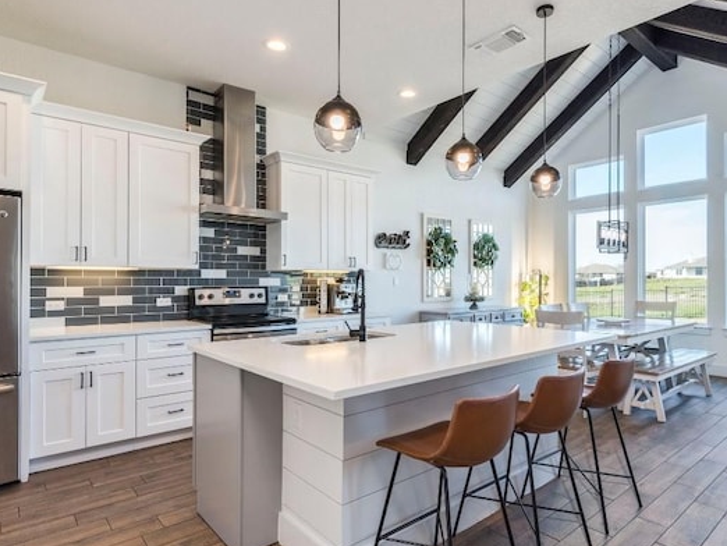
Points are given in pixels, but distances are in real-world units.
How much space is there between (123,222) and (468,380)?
293 centimetres

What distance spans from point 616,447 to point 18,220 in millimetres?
4369

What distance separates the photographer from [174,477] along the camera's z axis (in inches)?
122

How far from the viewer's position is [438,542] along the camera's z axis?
7.41ft

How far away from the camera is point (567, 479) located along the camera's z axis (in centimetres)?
294

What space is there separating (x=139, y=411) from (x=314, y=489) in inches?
80.1

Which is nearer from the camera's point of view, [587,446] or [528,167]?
[587,446]

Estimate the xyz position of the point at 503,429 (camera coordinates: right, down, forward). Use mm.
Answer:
(553, 616, 1798)

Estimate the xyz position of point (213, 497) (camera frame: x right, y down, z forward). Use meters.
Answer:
(-0.75, 1.14, 2.42)

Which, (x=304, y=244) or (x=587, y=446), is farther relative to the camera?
(x=304, y=244)

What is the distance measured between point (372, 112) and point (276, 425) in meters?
3.58

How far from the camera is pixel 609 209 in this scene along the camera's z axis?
6549 mm

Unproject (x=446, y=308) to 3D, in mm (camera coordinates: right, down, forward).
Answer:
(1157, 492, 6383)

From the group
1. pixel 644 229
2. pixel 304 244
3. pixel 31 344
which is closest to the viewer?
pixel 31 344

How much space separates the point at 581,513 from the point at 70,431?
3228 millimetres

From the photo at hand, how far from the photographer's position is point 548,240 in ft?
24.9

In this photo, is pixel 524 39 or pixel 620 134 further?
pixel 620 134

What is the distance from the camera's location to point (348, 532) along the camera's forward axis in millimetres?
1949

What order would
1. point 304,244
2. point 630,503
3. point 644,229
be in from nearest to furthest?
point 630,503, point 304,244, point 644,229

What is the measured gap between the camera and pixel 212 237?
14.8 ft

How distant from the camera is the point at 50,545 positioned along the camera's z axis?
236 centimetres

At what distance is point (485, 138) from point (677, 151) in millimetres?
2585

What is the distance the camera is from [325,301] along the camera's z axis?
16.7 ft
